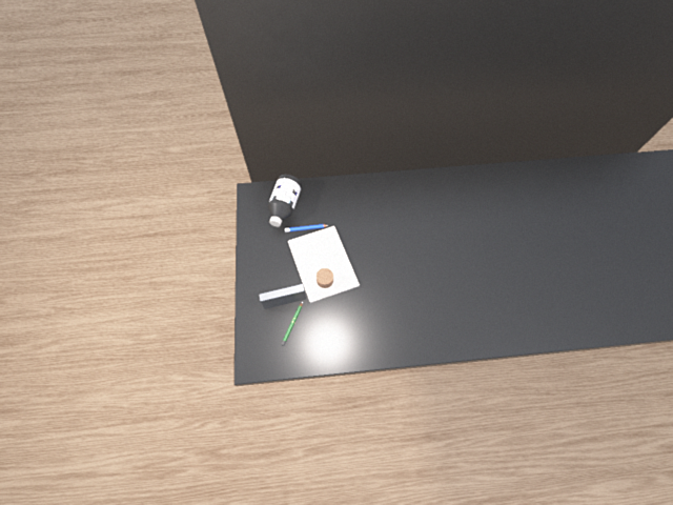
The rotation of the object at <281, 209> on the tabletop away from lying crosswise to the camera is 76 degrees.
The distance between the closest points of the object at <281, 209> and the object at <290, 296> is 19.6cm.
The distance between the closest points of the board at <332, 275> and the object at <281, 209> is 4.7cm.
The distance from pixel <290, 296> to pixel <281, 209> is 24.5cm.
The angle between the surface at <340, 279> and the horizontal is 0 degrees.
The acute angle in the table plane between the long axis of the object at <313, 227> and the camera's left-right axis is 8 degrees.
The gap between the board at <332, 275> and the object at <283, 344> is 1.7cm.
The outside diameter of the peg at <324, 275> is 4.6cm.
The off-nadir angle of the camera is 26 degrees.
